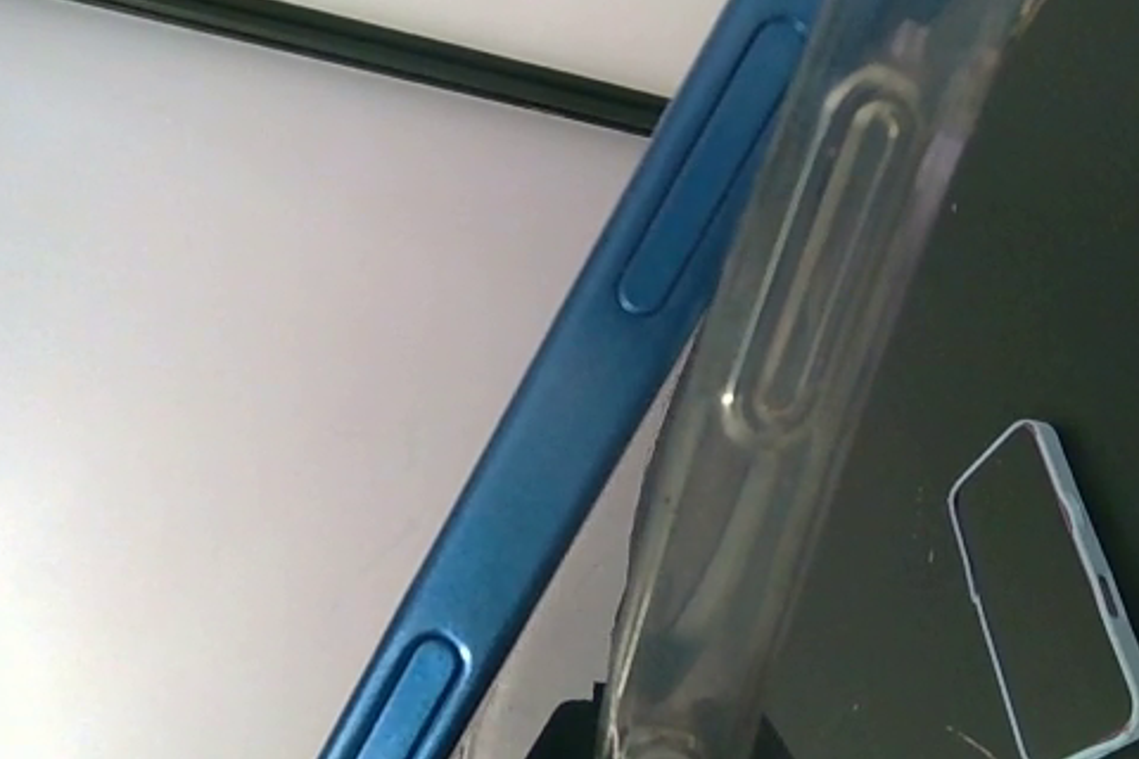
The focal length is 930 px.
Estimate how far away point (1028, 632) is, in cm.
41.7
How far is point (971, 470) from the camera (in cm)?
47.4
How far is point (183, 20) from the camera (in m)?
0.75
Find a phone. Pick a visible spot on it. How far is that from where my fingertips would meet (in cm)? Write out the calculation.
Where the fingertips would meet: at (658, 748), depth ≈ 9.6 cm
Phone: at (1076, 681), depth ≈ 38.4 cm
Forward = object depth - fingertip depth = 38.4 - 9.6 = 28.8 cm
Right of the fingertips ≈ 18.2 cm
Down from the fingertips ≈ 7.4 cm
Distance = √(forward² + right² + down²) = √(28.8² + 18.2² + 7.4²) = 34.9 cm
